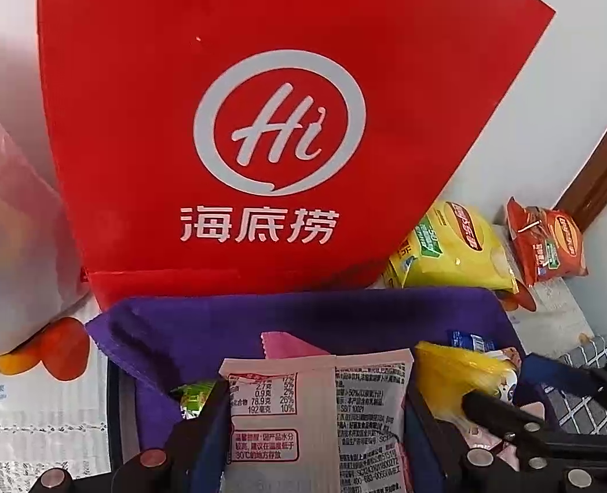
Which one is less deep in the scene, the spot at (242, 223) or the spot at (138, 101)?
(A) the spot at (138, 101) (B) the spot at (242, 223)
A
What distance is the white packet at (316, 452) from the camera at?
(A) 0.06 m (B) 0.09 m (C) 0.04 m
B
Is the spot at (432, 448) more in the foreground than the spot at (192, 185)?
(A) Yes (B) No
A
